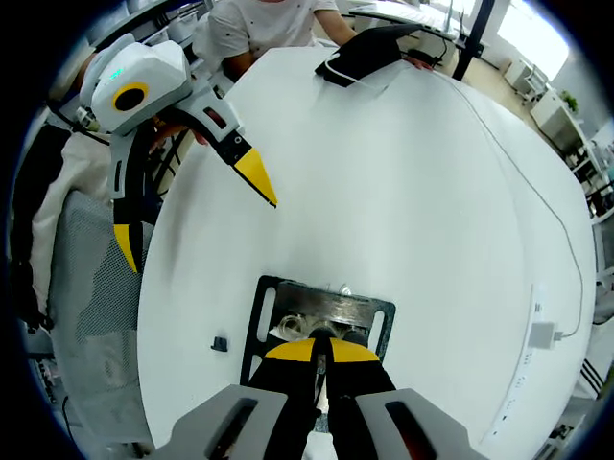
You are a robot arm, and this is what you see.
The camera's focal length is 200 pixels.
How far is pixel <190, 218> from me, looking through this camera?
approx. 8.7in
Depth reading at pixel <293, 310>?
approx. 5.9in
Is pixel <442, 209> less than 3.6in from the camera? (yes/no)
no
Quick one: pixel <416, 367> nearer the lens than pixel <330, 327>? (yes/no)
no
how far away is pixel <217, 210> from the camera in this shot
approx. 8.7in
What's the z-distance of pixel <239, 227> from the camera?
approx. 8.4in
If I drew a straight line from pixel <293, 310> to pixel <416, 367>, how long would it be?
approx. 6.0in
